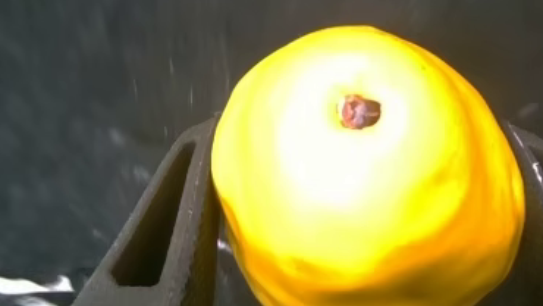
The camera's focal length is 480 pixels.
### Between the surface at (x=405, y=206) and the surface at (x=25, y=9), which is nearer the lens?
the surface at (x=405, y=206)

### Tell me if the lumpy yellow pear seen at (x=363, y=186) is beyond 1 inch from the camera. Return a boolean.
true

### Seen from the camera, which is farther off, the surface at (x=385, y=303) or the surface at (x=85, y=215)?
the surface at (x=85, y=215)

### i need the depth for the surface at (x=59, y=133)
6.0 inches

